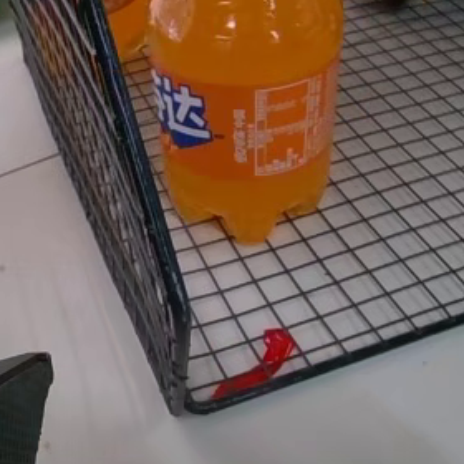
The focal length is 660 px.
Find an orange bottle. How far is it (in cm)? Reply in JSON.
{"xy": [242, 75], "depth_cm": 19.3}
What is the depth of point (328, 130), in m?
0.22
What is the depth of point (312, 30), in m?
0.19
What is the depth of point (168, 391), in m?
0.19
